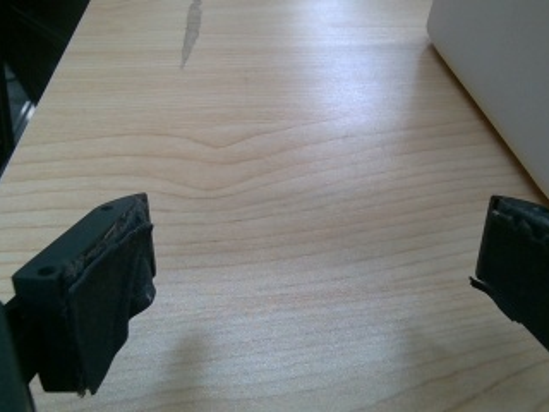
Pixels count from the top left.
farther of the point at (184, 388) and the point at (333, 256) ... the point at (333, 256)
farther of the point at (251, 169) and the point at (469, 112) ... the point at (469, 112)
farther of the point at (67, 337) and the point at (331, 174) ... the point at (331, 174)
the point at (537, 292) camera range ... 7.9 centimetres
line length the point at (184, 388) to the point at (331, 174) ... 9.6 centimetres
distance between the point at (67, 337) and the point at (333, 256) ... 8.8 centimetres
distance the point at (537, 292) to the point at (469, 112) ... 12.8 centimetres
